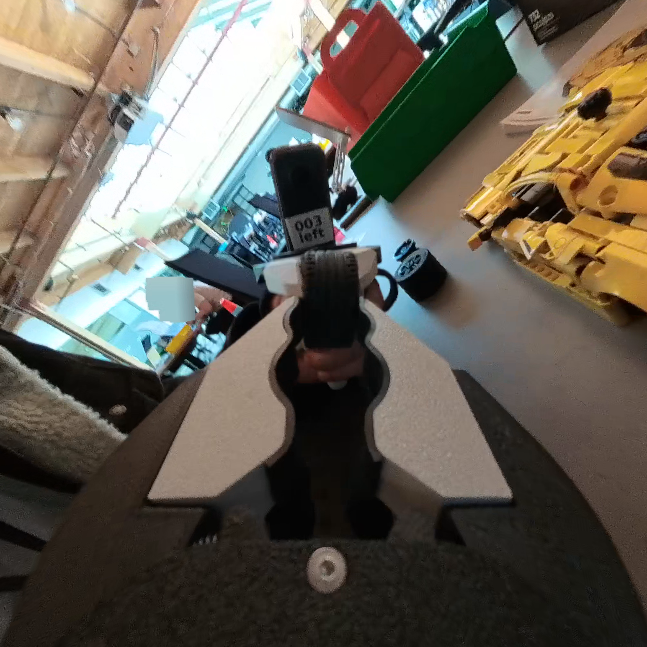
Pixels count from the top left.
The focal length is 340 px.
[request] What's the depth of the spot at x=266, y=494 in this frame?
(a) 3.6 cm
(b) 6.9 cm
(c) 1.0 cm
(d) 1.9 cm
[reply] b
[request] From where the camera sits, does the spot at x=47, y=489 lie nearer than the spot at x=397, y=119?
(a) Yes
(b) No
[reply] a
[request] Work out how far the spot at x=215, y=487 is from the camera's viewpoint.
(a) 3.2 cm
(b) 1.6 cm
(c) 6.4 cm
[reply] c
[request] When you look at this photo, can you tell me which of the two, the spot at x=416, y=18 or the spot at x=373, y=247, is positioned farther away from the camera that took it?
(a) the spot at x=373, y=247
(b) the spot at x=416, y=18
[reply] b
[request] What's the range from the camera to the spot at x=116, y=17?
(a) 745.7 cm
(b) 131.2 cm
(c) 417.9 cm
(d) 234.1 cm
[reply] c
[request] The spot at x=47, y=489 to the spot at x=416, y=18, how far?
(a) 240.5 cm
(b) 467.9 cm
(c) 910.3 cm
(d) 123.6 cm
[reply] b
